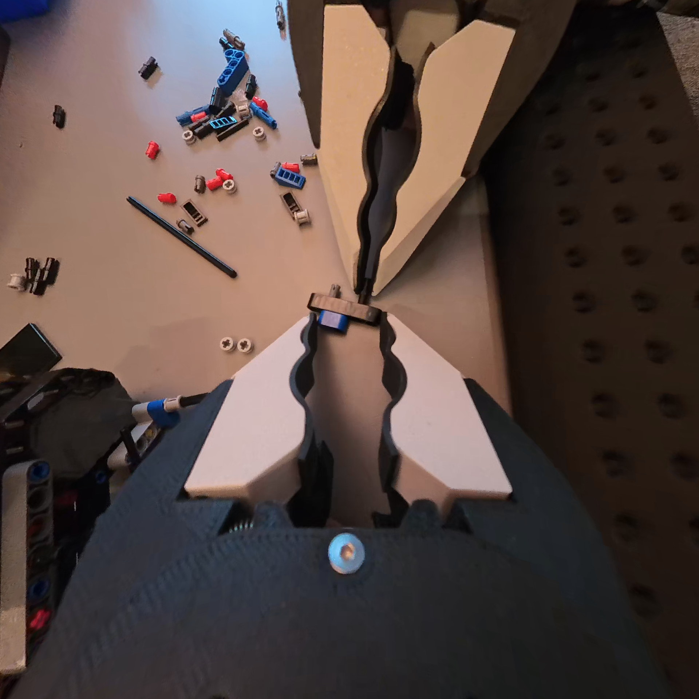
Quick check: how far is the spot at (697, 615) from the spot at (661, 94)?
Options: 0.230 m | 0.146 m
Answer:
0.230 m
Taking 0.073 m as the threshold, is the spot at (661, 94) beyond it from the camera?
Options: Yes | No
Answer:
Yes
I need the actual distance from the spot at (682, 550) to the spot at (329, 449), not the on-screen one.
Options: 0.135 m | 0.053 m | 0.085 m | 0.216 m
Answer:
0.135 m
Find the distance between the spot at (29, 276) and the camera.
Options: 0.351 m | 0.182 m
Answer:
0.182 m
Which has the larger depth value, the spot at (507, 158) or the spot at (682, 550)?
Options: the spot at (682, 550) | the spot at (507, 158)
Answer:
the spot at (507, 158)
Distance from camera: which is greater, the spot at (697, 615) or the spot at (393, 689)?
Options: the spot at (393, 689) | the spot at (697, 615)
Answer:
the spot at (697, 615)
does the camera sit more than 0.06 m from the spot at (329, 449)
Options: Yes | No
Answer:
Yes
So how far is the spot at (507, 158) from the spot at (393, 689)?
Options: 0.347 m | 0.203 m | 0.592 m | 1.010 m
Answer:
0.203 m
